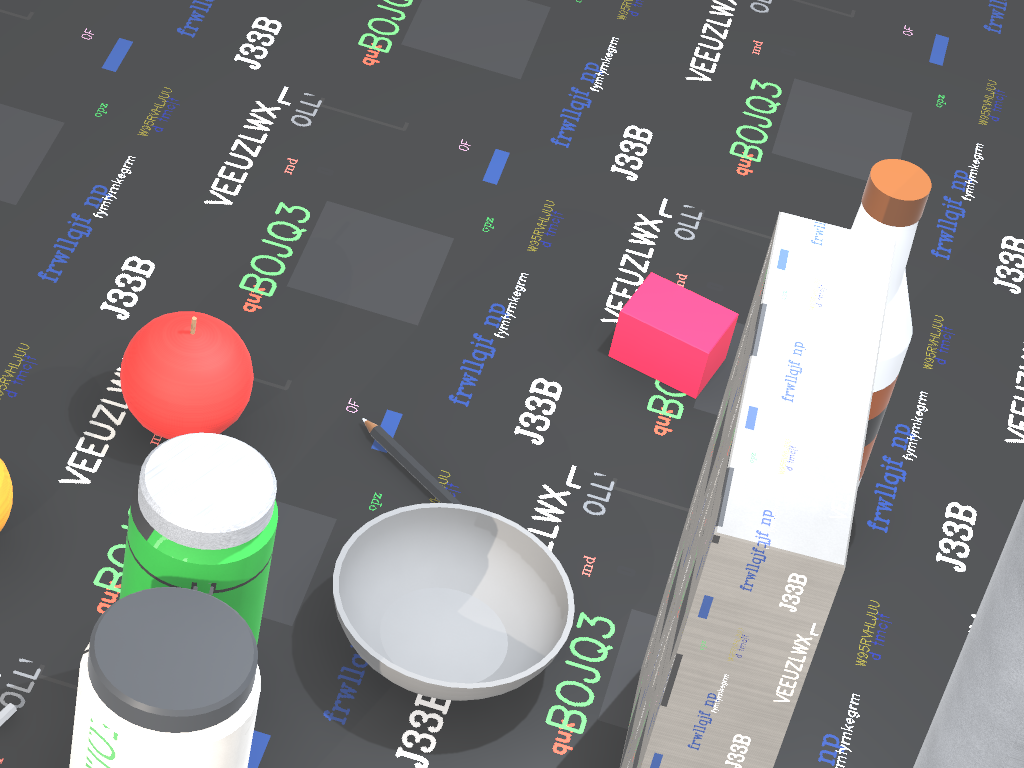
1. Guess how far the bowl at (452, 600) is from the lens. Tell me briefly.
Estimated at 1.53 metres.
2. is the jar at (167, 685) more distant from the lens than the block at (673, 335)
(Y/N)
N
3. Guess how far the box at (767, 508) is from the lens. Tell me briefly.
Looks like 1.18 metres.
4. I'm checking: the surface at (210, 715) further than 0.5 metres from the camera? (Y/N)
Y
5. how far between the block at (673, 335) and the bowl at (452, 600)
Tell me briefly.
It's about 0.21 metres.
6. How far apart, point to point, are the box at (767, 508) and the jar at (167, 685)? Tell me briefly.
Around 0.28 metres, point to point.
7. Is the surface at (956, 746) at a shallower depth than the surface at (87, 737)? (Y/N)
Y
